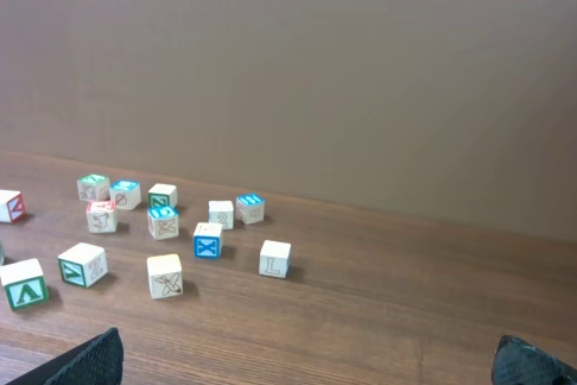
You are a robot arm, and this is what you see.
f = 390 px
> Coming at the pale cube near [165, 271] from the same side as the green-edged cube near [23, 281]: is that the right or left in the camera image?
left
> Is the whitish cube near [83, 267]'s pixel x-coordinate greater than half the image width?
no
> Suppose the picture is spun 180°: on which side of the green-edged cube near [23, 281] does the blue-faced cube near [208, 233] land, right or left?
left
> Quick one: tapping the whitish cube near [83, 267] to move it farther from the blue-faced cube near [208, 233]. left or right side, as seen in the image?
right
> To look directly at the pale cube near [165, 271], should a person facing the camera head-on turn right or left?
right
